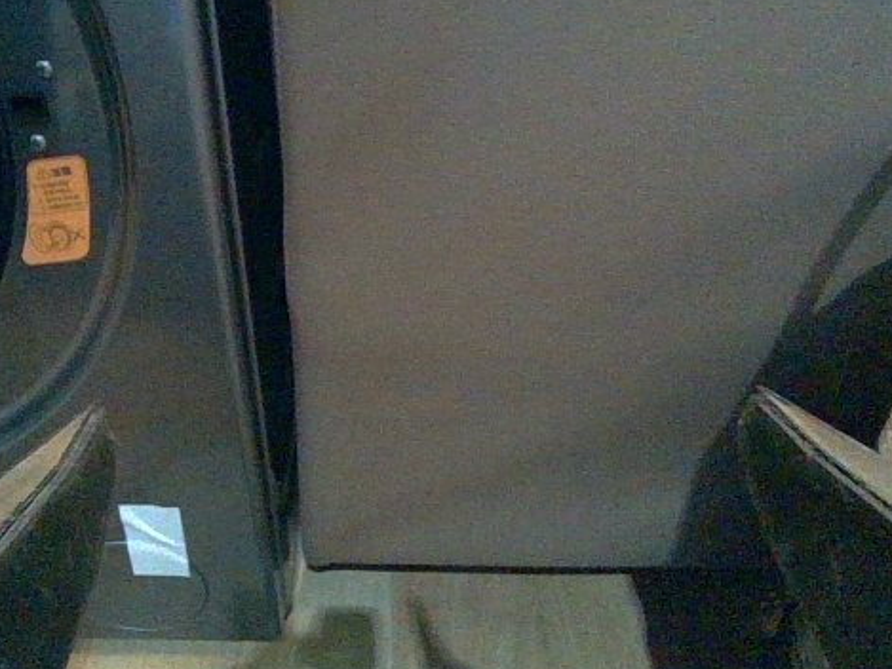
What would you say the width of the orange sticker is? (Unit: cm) 3 cm.
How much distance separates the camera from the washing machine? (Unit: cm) 39 cm.
